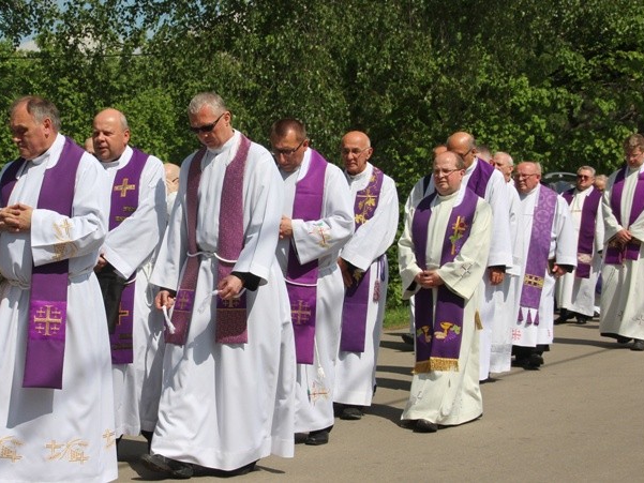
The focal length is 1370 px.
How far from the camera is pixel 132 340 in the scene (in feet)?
28.7

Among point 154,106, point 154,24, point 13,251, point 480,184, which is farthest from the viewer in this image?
point 154,106

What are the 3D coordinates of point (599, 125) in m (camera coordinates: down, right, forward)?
(-2.32, 5.56, 27.50)

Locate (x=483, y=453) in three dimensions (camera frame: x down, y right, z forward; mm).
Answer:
(1319, 1006, 8529)

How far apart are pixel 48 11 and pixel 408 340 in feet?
23.6

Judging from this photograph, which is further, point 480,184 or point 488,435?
point 480,184

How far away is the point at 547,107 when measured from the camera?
25.8m

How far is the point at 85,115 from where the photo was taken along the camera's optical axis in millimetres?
18553

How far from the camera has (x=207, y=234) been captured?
7951 millimetres

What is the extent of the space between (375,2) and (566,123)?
10260 mm

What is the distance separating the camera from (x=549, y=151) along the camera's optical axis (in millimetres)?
26773

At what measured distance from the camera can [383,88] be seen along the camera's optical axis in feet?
62.3

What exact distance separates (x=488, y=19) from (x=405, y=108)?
2.49 m

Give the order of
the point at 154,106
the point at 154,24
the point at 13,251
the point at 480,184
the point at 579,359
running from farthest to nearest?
the point at 154,106 > the point at 154,24 > the point at 579,359 > the point at 480,184 > the point at 13,251

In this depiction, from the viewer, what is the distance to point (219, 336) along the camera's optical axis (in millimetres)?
7806

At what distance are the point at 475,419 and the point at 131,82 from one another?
10.0 metres

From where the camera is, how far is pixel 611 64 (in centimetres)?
2793

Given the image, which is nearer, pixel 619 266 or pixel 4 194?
pixel 4 194

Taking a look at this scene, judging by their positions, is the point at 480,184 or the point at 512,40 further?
the point at 512,40

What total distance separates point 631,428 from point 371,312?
2.20 m

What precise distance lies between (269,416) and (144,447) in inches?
52.6

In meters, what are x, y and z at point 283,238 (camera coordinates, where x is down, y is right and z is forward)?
(-0.02, -0.25, 8.98)

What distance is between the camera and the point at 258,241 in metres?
7.78
